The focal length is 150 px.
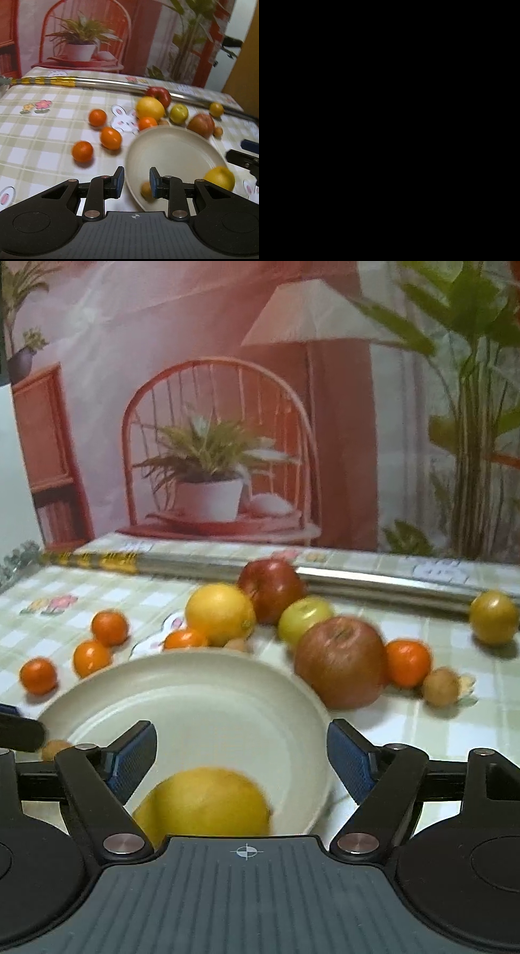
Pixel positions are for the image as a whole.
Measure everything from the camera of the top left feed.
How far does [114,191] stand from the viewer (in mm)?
99

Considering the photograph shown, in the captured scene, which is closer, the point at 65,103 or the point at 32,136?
the point at 32,136

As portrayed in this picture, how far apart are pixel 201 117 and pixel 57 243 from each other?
314 mm

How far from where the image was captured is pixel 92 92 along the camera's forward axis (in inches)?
15.04

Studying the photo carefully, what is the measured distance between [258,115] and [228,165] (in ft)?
1.535

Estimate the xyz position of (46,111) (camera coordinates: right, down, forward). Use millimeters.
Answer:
(-187, -41, 295)

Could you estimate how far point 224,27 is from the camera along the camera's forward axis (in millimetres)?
539

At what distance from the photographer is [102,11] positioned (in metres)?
0.476

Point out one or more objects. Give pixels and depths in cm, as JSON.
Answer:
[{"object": "table", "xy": [39, 143], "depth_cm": 23.0}, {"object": "small brown fruit", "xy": [146, 190], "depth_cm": 19.0}, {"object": "plate", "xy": [170, 147], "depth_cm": 27.2}]

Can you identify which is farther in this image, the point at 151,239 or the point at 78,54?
the point at 78,54

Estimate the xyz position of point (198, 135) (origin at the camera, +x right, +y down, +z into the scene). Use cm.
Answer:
(14.0, 1.0, 28.0)

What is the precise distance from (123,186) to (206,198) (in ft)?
0.513

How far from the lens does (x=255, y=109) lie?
50.3cm

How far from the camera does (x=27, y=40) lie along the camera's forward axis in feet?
1.551

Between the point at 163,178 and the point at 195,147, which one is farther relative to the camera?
the point at 195,147

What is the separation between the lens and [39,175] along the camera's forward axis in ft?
0.619

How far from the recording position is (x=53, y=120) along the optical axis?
27.9 cm

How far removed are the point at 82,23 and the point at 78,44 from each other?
0.334 ft
